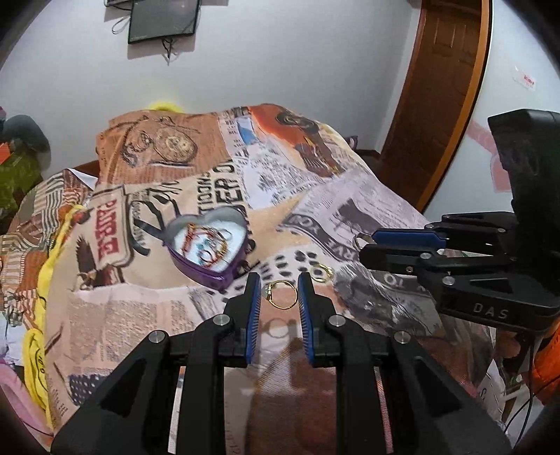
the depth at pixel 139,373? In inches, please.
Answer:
Pixel 139,373 sits about 1.8 in away.
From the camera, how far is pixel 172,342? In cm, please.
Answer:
The depth is 6.6 cm.
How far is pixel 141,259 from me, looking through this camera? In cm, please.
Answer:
I'd estimate 22.1 cm.
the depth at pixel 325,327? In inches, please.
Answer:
That's 3.0 in.
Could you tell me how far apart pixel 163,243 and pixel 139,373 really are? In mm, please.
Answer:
233 mm
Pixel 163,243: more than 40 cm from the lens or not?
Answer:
no
